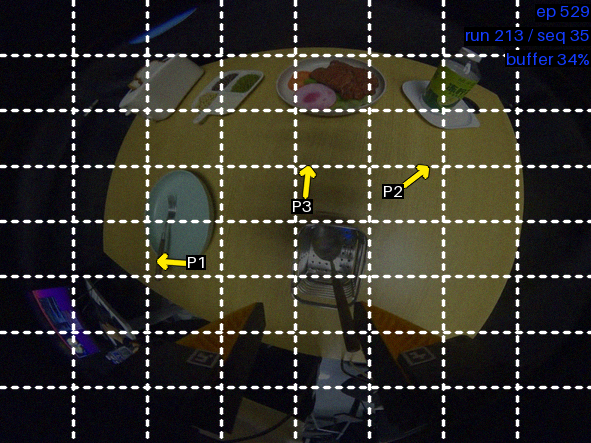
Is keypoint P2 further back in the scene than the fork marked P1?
Nope.
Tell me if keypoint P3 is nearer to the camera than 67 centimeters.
Yep.
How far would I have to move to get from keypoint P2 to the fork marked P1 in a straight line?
Around 54.2 centimeters.
